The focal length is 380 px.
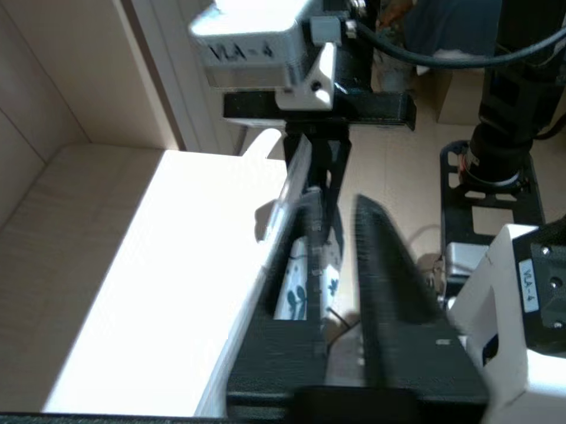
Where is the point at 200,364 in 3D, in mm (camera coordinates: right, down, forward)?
(-74, 140, 353)

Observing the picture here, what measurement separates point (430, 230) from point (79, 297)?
3.791ft

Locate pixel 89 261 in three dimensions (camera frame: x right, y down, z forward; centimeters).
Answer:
(-20.9, 5.4, 42.7)

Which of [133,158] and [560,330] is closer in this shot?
[560,330]

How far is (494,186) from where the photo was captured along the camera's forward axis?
60.0 centimetres

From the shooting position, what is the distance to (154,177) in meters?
0.490

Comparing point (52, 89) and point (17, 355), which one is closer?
point (17, 355)

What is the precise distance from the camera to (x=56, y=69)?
0.447m

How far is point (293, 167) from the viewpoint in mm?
219

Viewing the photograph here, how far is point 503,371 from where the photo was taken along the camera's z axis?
0.284 m

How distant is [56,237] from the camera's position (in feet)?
1.471

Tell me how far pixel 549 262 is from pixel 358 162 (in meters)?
1.252

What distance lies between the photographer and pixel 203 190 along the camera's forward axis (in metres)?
0.473

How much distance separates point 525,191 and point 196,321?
0.545 metres

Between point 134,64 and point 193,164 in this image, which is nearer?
point 134,64

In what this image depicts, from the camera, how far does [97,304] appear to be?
396 millimetres

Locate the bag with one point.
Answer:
(295, 288)

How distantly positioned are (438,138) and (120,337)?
4.857 ft
